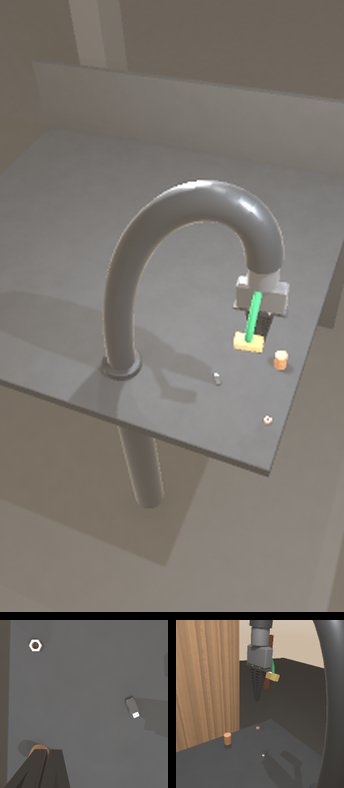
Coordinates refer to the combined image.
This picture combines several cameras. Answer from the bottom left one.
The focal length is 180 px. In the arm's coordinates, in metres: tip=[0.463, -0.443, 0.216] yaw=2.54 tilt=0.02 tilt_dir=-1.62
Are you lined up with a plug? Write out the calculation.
Plug: at (132, 707)
Going straight down, the gripper lands at: (66, 685)
Gap right in the image ≈ 0.085 m
Gap up in the image ≈ -0.025 m
Image right, in the arm's axes = (cos(yaw), sin(yaw)) = (cos(2.54), sin(2.54)) = (-0.824, 0.566)
Image up, in the arm's axes = (-sin(yaw), cos(yaw)) = (-0.566, -0.824)
Move = gap right × image right + gap up × image up = 0.085 × (-0.824, 0.566) + (-0.025) × (-0.566, -0.824) = (-0.056, 0.069) m
Target = tip + move = (0.463, -0.443) + (-0.056, 0.069) = (0.407, -0.374) m
Distance to move = √((-0.056)² + 0.069²) = 0.089 m
Lined up (within 0.02 m)? 0.089 ≥ 0.02, so no
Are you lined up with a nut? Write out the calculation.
Nut: at (31, 645)
Going straight down, the gripper lands at: (66, 685)
Gap right in the image ≈ -0.042 m
Gap up in the image ≈ 0.049 m
Image right, in the arm's axes = (cos(yaw), sin(yaw)) = (cos(2.54), sin(2.54)) = (-0.824, 0.566)
Image up, in the arm's axes = (-sin(yaw), cos(yaw)) = (-0.566, -0.824)
Move = gap right × image right + gap up × image up = -0.042 × (-0.824, 0.566) + 0.049 × (-0.566, -0.824) = (0.007, -0.064) m
Target = tip + move = (0.463, -0.443) + (0.007, -0.064) = (0.470, -0.507) m
Distance to move = √(0.007² + (-0.064)²) = 0.064 m
Lined up (within 0.02 m)? 0.064 ≥ 0.02, so no
